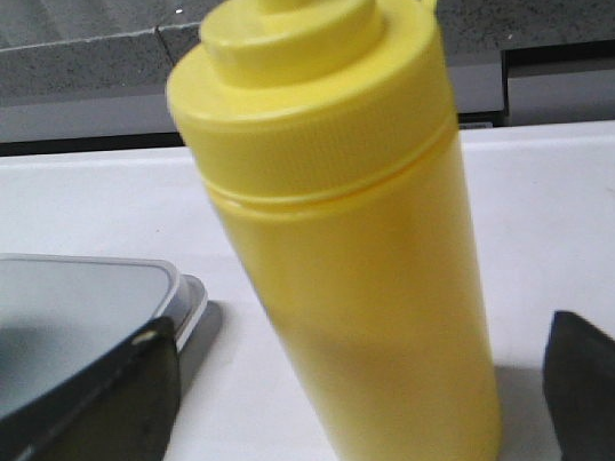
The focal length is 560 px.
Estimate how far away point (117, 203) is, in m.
0.41
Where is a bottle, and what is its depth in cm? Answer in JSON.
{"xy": [311, 103], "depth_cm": 10.1}
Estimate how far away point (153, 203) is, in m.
0.40
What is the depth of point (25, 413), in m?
0.08
